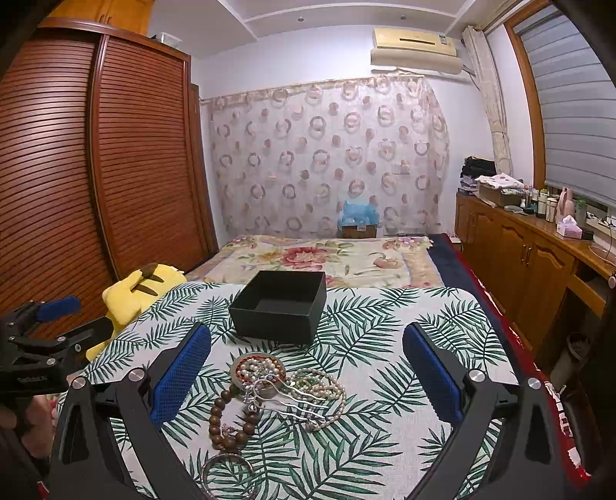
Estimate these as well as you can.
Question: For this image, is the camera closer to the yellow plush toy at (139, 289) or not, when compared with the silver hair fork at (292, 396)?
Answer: No

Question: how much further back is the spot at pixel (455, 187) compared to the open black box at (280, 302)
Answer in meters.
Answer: 1.457 metres

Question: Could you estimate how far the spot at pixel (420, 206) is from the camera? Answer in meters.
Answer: 2.015 metres

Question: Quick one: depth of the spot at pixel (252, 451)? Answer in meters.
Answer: 0.183 metres

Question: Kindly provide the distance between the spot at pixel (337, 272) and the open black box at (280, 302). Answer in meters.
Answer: 0.744 metres

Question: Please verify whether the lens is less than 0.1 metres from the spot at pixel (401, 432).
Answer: No

